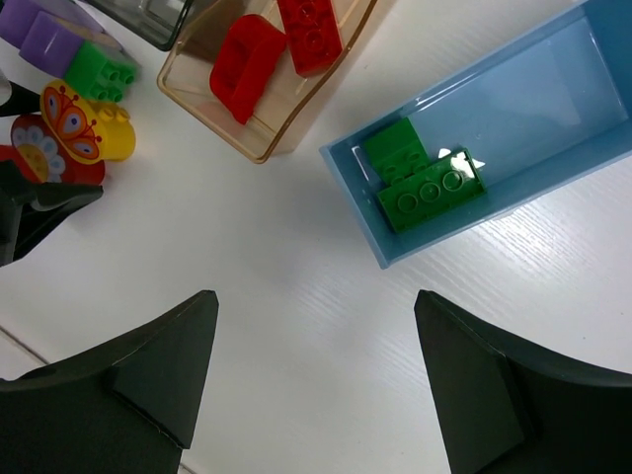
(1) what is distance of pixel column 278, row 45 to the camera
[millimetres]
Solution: I'd estimate 240 millimetres.
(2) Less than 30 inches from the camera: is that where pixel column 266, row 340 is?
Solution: yep
